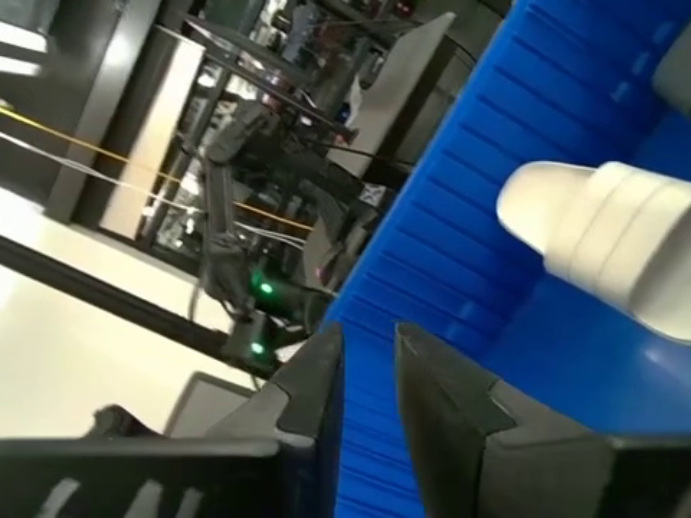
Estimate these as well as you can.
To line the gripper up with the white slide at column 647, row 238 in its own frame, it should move 0.20 m right and 0.04 m down.
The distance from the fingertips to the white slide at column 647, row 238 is 0.28 m.
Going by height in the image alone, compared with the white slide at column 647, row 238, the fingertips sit lower.
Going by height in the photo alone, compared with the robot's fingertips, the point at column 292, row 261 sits higher.
